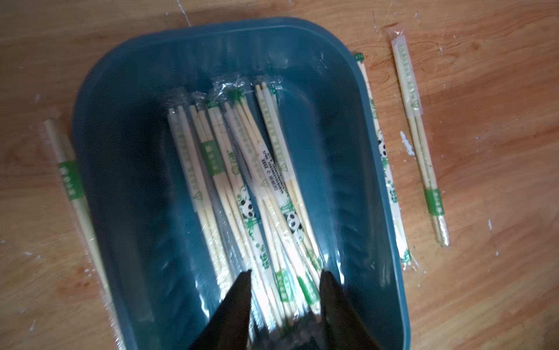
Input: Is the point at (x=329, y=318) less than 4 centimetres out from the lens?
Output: no
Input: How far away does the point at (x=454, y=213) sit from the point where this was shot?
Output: 21.5 centimetres
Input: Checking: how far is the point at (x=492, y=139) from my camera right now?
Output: 22.0 centimetres
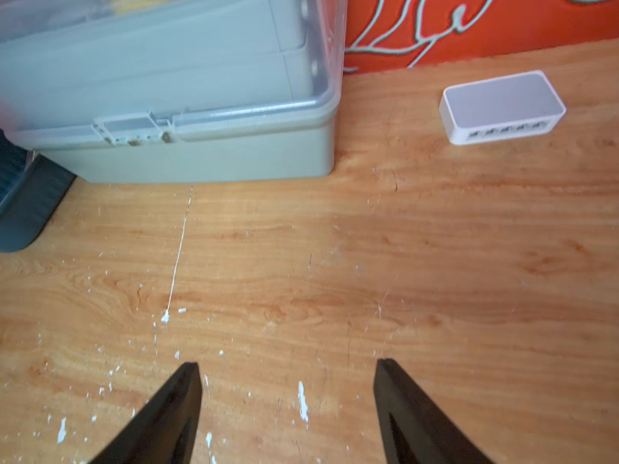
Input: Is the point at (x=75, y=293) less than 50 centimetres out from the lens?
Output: yes
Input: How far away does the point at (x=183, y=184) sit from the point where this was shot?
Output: 37.6 centimetres
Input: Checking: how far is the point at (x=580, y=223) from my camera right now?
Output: 26.2 centimetres
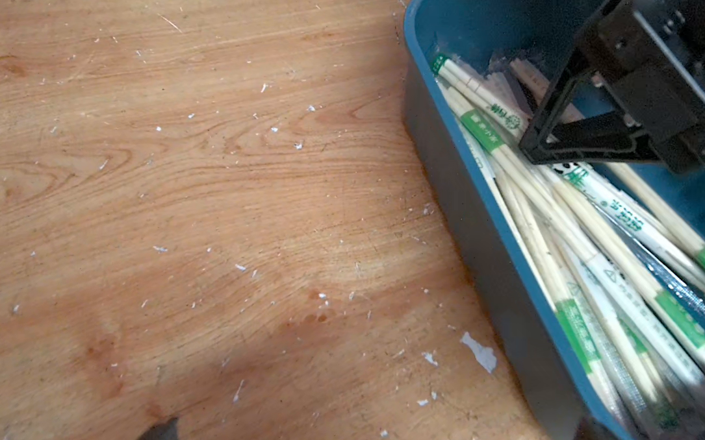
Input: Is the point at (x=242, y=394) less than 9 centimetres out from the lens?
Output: no
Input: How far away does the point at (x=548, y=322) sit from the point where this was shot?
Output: 15.0 centimetres
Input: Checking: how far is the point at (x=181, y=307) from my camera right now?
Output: 20.3 centimetres
